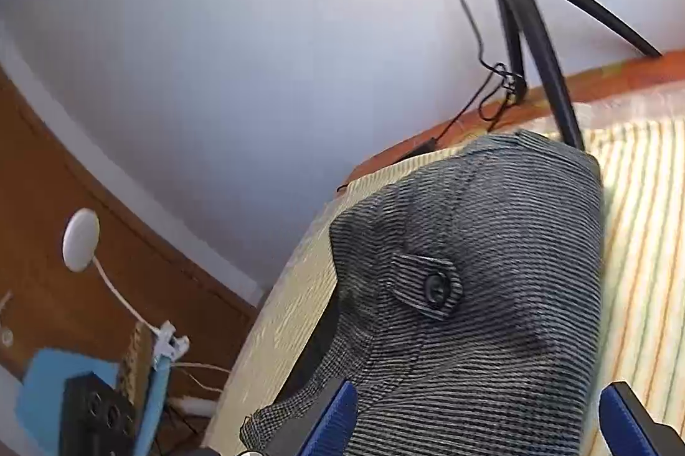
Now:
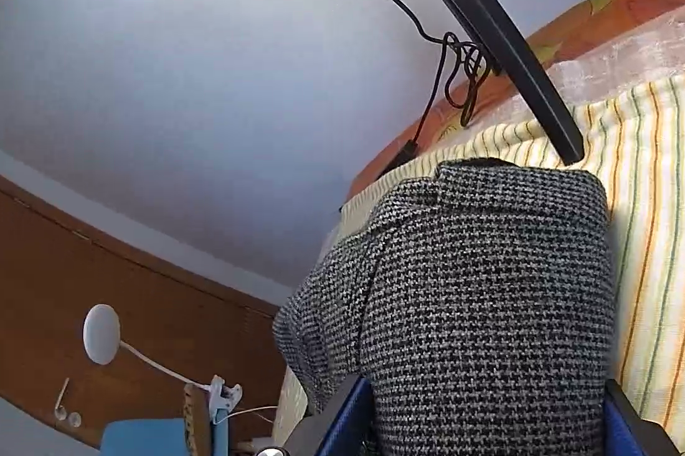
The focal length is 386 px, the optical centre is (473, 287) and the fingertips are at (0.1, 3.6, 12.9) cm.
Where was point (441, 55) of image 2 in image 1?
[486, 78]
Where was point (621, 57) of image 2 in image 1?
[617, 108]
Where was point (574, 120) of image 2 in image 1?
[582, 138]
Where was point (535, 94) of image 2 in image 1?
[562, 113]
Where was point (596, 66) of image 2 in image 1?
[599, 110]
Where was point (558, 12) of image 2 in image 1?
[577, 71]
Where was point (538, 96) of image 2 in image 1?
[564, 114]
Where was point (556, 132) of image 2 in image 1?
[571, 141]
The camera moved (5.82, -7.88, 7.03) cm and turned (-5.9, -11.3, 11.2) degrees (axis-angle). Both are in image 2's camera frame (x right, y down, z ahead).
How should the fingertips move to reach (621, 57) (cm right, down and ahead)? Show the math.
Match in image 1: (617, 108)
Lens distortion: too large to triangulate
Depth ≈ 15.1 cm
Right of the camera ≈ 7.1 cm
Down from the camera ≈ -11.0 cm
Offset = (right, down, depth) - fingertips = (7.1, -11.0, 15.1) - (0.1, 3.6, 12.9) = (7.0, -14.6, 2.2) cm
If I closed now, would that point be between the fingertips? no
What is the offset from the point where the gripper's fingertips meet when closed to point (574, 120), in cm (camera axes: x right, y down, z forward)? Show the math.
Match in image 1: (582, 138)
Lens distortion: too large to triangulate
Depth ≈ 16.9 cm
Right of the camera ≈ 4.9 cm
Down from the camera ≈ -8.0 cm
Offset = (right, down, depth) - fingertips = (4.9, -8.0, 16.9) - (0.1, 3.6, 12.9) = (4.8, -11.6, 4.0) cm
If I closed now, would that point be between the fingertips? no
